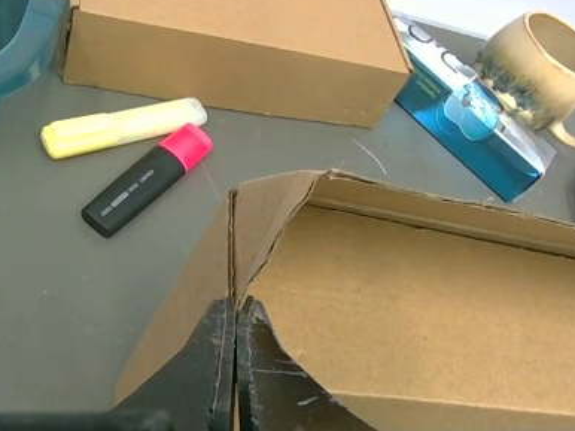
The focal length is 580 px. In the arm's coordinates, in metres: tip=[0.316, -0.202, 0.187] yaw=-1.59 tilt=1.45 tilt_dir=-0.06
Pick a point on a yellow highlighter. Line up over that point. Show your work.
Yellow highlighter: at (70, 136)
Spot straight below the gripper: (236, 316)
Error right in the picture ≈ -0.053 m
Error up in the picture ≈ 0.187 m
Picture right, in the arm's axes = (cos(yaw), sin(yaw)) = (cos(-1.59), sin(-1.59)) = (-0.019, -1.000)
Picture up, in the arm's axes = (-sin(yaw), cos(yaw)) = (1.000, -0.019)
Move = error right * picture right + error up * picture up = -0.053 * (-0.019, -1.000) + 0.187 * (1.000, -0.019) = (0.188, 0.049) m
New position = tip + move = (0.316, -0.202) + (0.188, 0.049) = (0.504, -0.153) m
Length of the move = sqrt(0.188^2 + 0.049^2) = 0.194 m
Lined up before moving (within 0.02 m)? 0.194 >= 0.02, so no
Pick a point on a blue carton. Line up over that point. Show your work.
Blue carton: at (444, 94)
Spot straight below the gripper: (236, 316)
Error right in the picture ≈ 0.246 m
Error up in the picture ≈ 0.319 m
Picture right, in the arm's axes = (cos(yaw), sin(yaw)) = (cos(-1.59), sin(-1.59)) = (-0.019, -1.000)
Picture up, in the arm's axes = (-sin(yaw), cos(yaw)) = (1.000, -0.019)
Move = error right * picture right + error up * picture up = 0.246 * (-0.019, -1.000) + 0.319 * (1.000, -0.019) = (0.314, -0.252) m
New position = tip + move = (0.316, -0.202) + (0.314, -0.252) = (0.630, -0.454) m
Length of the move = sqrt(0.314^2 + (-0.252)^2) = 0.403 m
Lined up before moving (within 0.02 m)? 0.403 >= 0.02, so no
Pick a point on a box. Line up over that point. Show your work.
Box: at (222, 0)
Spot straight below the gripper: (236, 316)
Error right in the picture ≈ 0.030 m, after correcting for the viewing angle (in raw pixels, the point is left of the landing spot)
Error up in the picture ≈ 0.303 m
Picture right, in the arm's axes = (cos(yaw), sin(yaw)) = (cos(-1.59), sin(-1.59)) = (-0.019, -1.000)
Picture up, in the arm's axes = (-sin(yaw), cos(yaw)) = (1.000, -0.019)
Move = error right * picture right + error up * picture up = 0.030 * (-0.019, -1.000) + 0.303 * (1.000, -0.019) = (0.302, -0.036) m
New position = tip + move = (0.316, -0.202) + (0.302, -0.036) = (0.618, -0.238) m
Length of the move = sqrt(0.302^2 + (-0.036)^2) = 0.304 m
Lined up before moving (within 0.02 m)? 0.304 >= 0.02, so no
